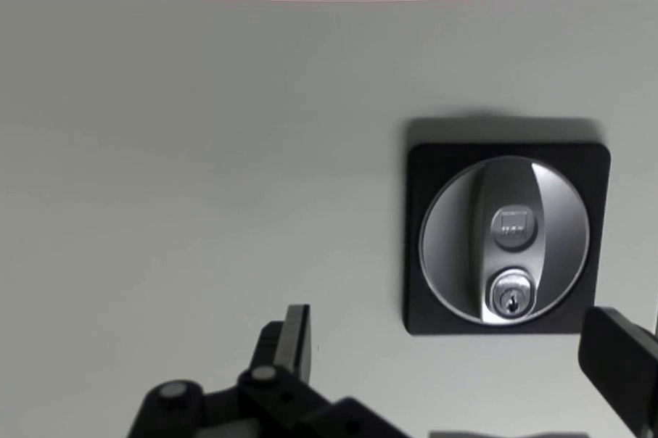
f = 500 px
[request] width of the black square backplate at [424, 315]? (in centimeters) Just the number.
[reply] 8.8
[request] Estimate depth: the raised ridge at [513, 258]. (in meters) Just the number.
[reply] 0.208
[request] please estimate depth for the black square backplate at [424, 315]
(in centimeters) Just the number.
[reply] 22.4
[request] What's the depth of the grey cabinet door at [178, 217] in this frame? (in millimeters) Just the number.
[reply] 216
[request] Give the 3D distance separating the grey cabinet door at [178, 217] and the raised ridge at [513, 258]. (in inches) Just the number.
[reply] 5.7
